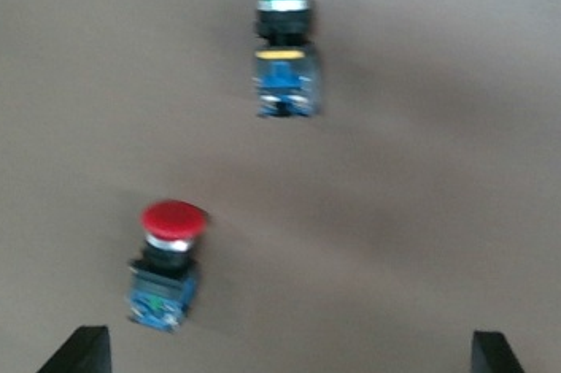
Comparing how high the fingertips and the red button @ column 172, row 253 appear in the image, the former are lower.
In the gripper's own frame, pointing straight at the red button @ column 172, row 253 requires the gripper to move down.
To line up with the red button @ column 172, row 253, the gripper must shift left.
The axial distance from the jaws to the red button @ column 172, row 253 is 214 mm.
